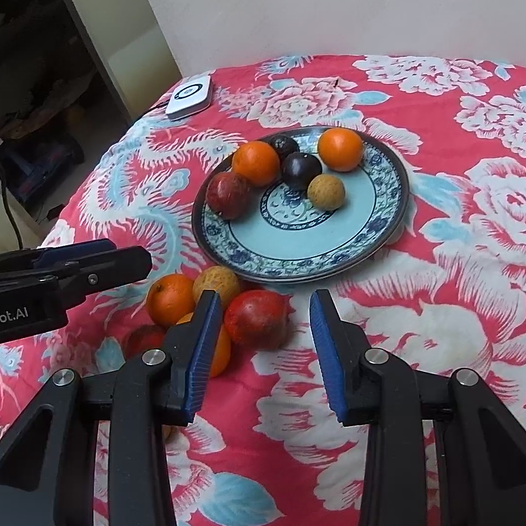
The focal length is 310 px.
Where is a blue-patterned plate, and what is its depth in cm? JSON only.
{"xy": [285, 240], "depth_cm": 19.1}
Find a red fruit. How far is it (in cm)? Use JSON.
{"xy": [256, 317], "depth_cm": 13.6}
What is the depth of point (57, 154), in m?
1.52
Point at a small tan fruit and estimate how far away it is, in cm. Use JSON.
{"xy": [217, 279], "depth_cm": 15.2}
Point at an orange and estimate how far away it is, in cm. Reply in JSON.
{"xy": [340, 148], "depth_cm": 20.2}
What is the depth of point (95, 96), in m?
2.36
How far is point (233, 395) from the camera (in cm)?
13.7
